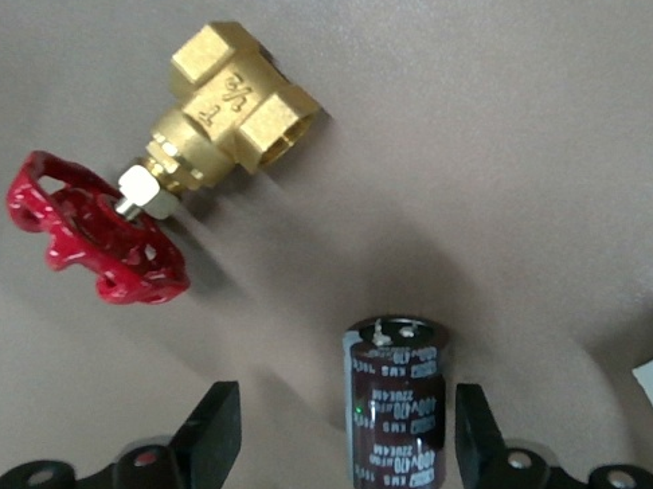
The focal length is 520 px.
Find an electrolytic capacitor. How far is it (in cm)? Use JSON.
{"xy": [397, 411], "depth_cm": 13.9}
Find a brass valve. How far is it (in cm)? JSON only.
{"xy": [235, 101], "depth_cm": 13.3}
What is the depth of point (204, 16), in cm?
15.3
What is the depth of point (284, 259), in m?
0.164
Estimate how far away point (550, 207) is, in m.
0.151
